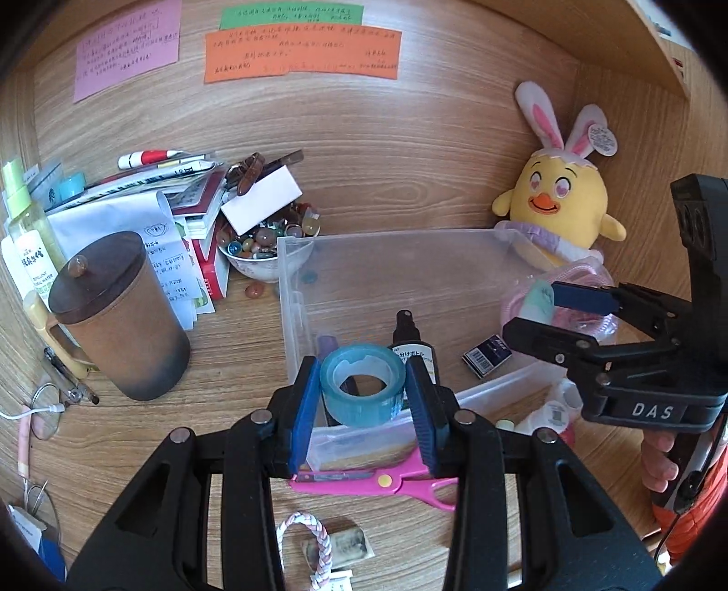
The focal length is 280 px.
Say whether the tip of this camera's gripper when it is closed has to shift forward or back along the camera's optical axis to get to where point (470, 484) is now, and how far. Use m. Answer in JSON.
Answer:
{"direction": "back", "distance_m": 0.080}

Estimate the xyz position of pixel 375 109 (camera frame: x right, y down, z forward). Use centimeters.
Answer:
(1.3, -21.1, 27.0)

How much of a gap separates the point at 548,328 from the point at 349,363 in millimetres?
103

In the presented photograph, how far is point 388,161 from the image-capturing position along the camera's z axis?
1.046 ft

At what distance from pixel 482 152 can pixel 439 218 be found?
0.123 m

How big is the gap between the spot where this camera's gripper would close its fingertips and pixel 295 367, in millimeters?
34

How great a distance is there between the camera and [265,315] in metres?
0.260

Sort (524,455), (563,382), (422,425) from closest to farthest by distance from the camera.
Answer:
(524,455) < (422,425) < (563,382)

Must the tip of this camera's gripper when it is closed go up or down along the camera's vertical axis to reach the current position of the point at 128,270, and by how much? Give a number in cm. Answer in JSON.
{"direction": "up", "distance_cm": 4.9}

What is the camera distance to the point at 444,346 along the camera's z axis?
0.816 ft

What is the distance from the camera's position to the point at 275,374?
0.214 metres

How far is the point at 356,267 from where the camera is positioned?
0.845 ft

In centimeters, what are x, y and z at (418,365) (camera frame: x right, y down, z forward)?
(2.2, 2.9, 11.0)

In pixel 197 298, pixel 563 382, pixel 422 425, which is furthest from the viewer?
pixel 197 298

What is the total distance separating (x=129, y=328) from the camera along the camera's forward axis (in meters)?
0.133

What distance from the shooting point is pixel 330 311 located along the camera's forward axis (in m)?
0.267

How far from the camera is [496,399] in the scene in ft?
0.546

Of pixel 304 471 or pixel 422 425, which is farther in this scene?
pixel 304 471

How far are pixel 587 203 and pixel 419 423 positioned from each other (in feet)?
1.160

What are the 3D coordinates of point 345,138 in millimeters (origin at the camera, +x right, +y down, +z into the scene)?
(-22, -178, 286)

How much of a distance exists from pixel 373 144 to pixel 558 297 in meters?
0.258

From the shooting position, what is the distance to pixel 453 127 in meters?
0.305

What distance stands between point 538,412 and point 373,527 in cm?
13.5

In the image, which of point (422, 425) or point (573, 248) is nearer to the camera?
point (422, 425)

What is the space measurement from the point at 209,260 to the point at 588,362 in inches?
11.17

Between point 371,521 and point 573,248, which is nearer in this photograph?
point 371,521

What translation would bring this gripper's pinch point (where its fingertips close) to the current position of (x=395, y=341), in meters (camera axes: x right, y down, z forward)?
(0.024, 0.001, 0.079)
